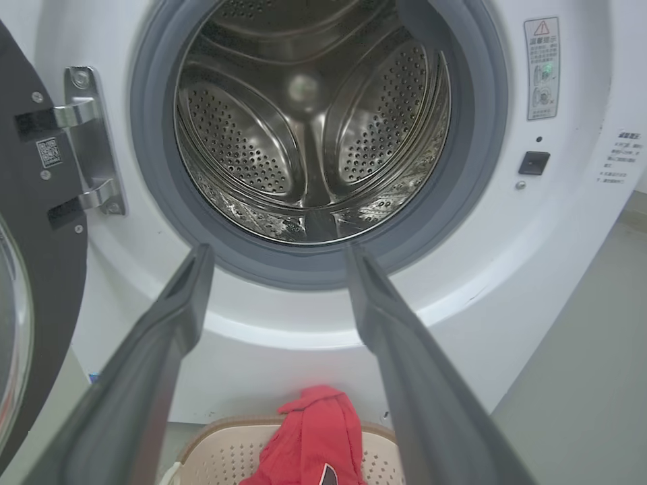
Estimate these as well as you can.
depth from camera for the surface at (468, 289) It's 40.5 centimeters away.
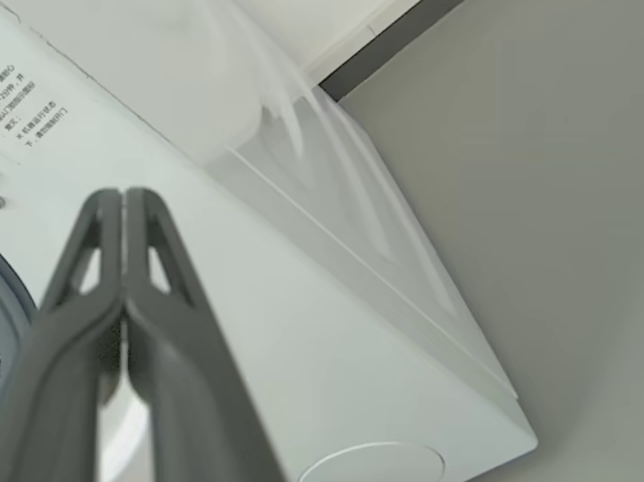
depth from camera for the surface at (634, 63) It's 75.8 centimeters away.
